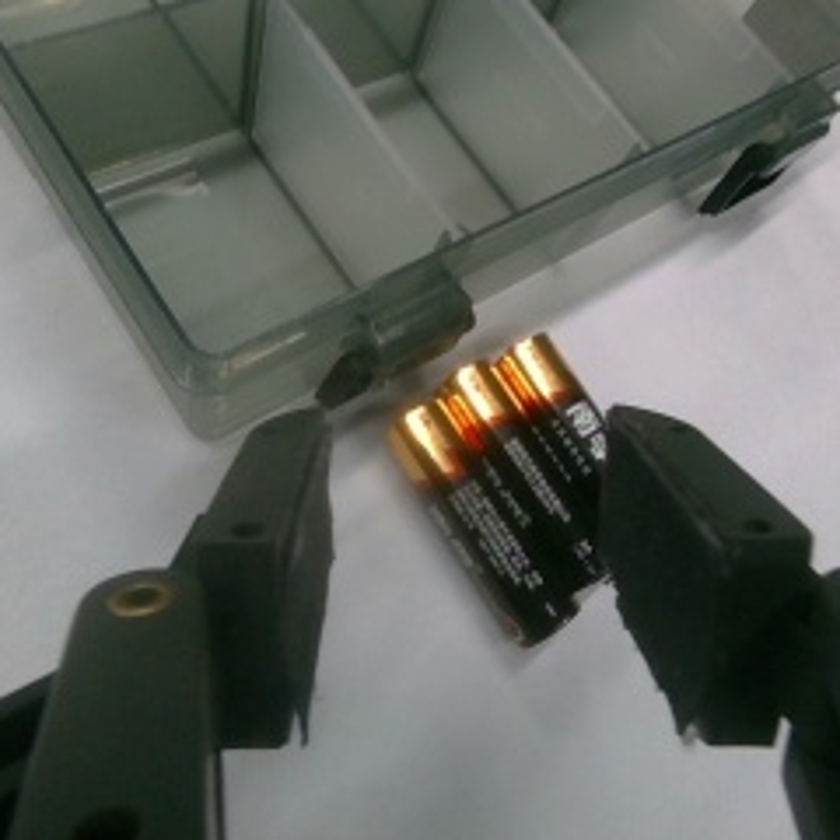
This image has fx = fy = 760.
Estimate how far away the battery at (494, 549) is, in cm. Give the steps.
Actual size ≈ 5.0 cm
Edges: (404, 413), (549, 632)
Size in the image = √((549 - 404)² + (632 - 413)²) = 263 px
Depth = focal length · actual size / size in the image = 760 · 5.0 / 263 = 14.4 cm
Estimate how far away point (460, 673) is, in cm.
14.5
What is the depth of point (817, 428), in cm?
18.9
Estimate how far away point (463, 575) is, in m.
0.152
